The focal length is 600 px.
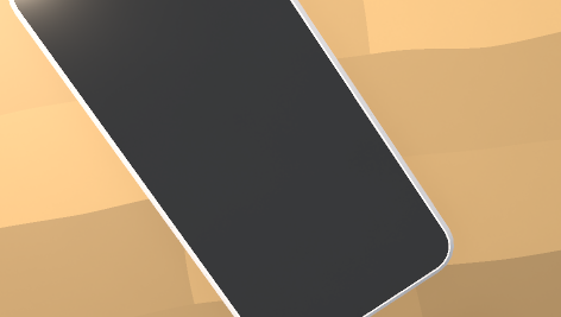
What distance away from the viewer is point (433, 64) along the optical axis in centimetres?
18.6

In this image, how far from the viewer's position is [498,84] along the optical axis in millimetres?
186

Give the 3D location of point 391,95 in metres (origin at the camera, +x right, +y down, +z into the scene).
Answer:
(0.034, -0.019, 0.186)

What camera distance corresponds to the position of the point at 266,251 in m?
0.18

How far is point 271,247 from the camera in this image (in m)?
0.18

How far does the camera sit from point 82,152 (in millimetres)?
187

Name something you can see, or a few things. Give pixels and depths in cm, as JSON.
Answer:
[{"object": "phone", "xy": [232, 116], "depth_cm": 17.8}]

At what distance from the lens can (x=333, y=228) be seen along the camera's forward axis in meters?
0.18

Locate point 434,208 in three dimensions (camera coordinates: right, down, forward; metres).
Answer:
(0.047, 0.015, 0.183)

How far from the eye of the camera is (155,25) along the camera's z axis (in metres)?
0.18

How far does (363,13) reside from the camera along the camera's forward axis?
18.4 centimetres
